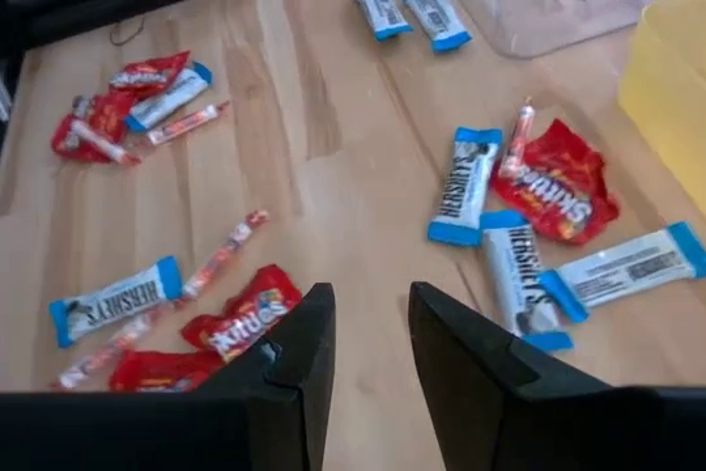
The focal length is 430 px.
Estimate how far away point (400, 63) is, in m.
0.371
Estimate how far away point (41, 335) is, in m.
0.303
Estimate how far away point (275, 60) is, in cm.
40.3
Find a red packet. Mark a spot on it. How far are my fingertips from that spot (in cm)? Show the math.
Where the fingertips would meet: at (381, 305), depth ≈ 10.9 cm
Red packet: at (557, 191), depth ≈ 27.6 cm
Forward = object depth − fingertip depth = 27.6 − 10.9 = 16.7 cm
Right of the fingertips ≈ 13.1 cm
Down from the fingertips ≈ -4.5 cm
Distance = √(forward² + right² + down²) = √(16.7² + 13.1² + (-4.5)²) = 21.7 cm
